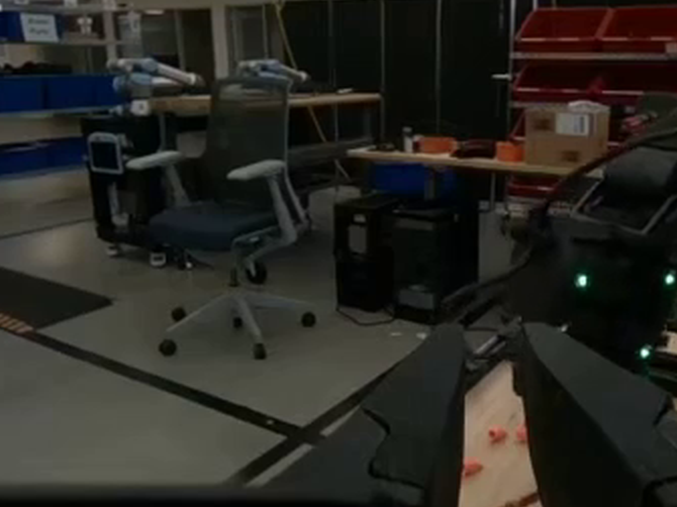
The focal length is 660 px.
(1) Depth reading at the point at (289, 51)?
Options: 1203cm | 268cm | 568cm | 127cm
Solution: 568cm
(2) Of the two, the point at (457, 89) and the point at (168, 47), which is closest to the camera?
Options: the point at (168, 47) | the point at (457, 89)
Solution: the point at (457, 89)
(3) which one closer to camera, the point at (603, 362) or the point at (356, 3)?
Options: the point at (603, 362) | the point at (356, 3)
Solution: the point at (603, 362)
